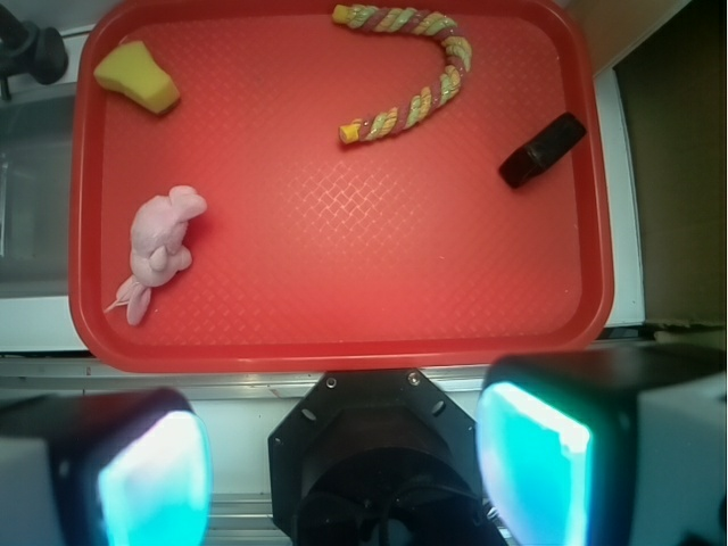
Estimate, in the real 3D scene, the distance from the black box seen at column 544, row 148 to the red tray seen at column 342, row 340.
0.196 metres

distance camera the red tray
0.277 metres

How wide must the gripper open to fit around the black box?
0.024 metres

